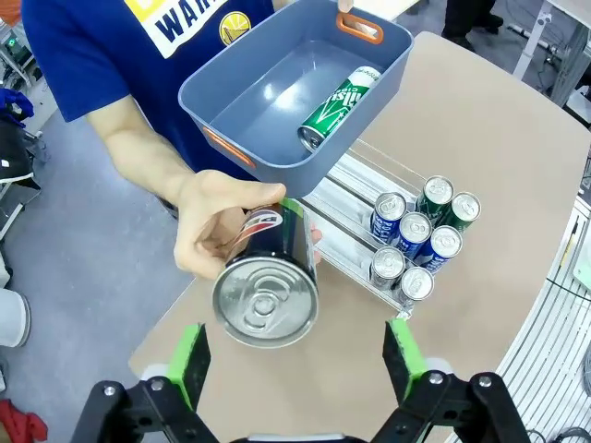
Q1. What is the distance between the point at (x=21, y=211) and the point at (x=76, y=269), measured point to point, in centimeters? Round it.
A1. I'd say 93 centimeters.

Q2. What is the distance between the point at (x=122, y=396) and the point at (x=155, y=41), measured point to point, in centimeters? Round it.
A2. I'd say 47 centimeters.

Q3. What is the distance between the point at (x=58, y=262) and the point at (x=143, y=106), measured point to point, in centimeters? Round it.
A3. I'd say 187 centimeters.

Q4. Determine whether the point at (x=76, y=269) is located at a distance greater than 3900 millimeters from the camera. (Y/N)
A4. N

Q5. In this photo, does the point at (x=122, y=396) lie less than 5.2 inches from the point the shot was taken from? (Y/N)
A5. Y

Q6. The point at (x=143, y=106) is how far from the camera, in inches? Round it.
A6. About 19 inches.

